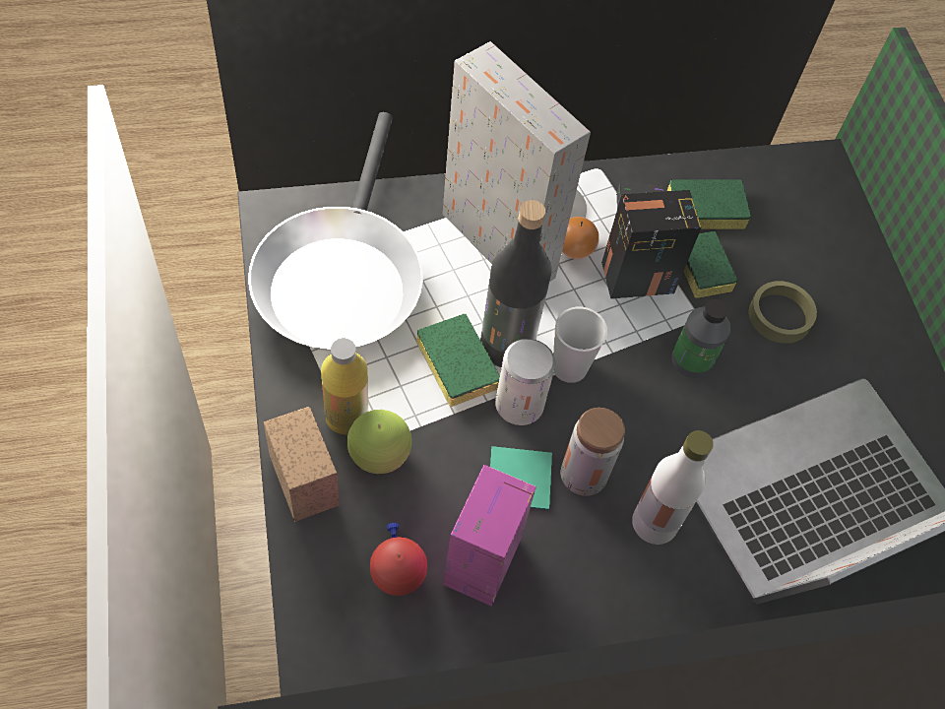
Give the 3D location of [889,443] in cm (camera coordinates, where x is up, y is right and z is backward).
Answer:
(-12.0, 56.3, -149.0)

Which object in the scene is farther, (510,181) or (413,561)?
(510,181)

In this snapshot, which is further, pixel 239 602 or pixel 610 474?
pixel 239 602

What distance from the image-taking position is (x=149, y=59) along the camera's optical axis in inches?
115.31

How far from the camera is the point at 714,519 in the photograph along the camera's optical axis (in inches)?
55.70

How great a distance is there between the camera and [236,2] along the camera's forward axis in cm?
159.2

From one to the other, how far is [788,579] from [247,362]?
1.45 m

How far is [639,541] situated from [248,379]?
128.2 cm

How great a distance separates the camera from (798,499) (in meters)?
1.44

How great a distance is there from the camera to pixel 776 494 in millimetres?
1438

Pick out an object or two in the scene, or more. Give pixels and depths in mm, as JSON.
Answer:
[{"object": "box", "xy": [509, 155], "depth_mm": 1402}]

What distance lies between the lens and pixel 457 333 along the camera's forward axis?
1510 millimetres

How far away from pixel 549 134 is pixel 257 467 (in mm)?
1263

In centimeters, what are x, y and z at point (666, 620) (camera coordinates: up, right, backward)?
(-32.7, 23.9, -135.3)

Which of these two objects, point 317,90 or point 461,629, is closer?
point 461,629

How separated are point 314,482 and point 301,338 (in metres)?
0.27

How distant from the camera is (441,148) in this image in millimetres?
1940

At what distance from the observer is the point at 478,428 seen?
147.1 cm
